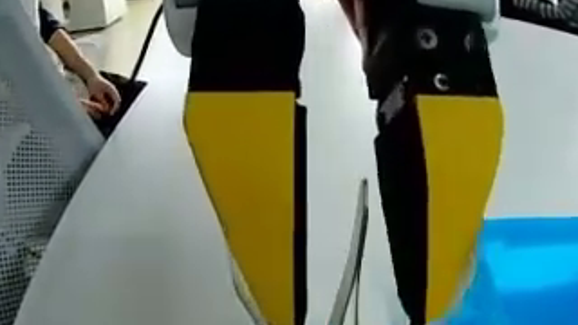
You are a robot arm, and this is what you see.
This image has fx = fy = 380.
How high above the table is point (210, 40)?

14.0 centimetres

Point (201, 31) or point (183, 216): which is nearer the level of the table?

point (183, 216)

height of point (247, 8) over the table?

14.5 centimetres

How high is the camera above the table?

16.6 centimetres

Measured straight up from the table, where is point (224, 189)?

11.9 centimetres

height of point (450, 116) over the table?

12.9 centimetres

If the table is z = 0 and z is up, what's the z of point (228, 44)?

14.0 centimetres

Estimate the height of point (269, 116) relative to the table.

13.0 centimetres

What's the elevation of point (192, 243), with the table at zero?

0.0 centimetres

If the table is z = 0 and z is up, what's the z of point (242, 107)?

13.1 centimetres

